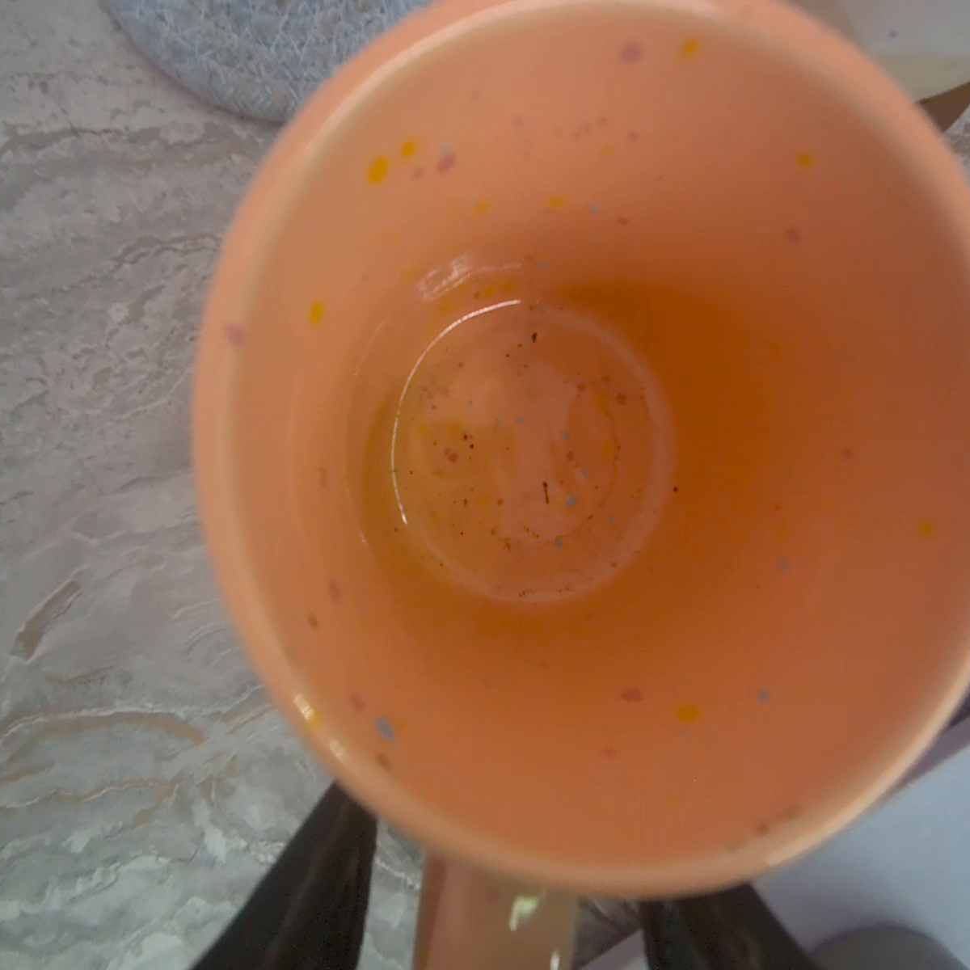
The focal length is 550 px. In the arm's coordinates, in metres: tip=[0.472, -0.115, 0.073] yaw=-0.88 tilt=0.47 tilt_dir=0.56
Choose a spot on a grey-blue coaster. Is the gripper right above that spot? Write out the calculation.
Grey-blue coaster: at (249, 52)
Where the gripper would land: (485, 670)
Gap right in the image ≈ -0.060 m
Gap up in the image ≈ 0.152 m
Image right, in the arm's axes = (cos(yaw), sin(yaw)) = (cos(-0.88), sin(-0.88)) = (0.637, -0.771)
Image up, in the arm's axes = (-sin(yaw), cos(yaw)) = (0.771, 0.637)
Move = gap right × image right + gap up × image up = -0.060 × (0.637, -0.771) + 0.152 × (0.771, 0.637) = (0.079, 0.143) m
New position = tip + move = (0.472, -0.115) + (0.079, 0.143) = (0.551, 0.028) m
Length of the move = √(0.079² + 0.143²) = 0.163 m
Lined up (within 0.02 m)? 0.163 ≥ 0.02, so no
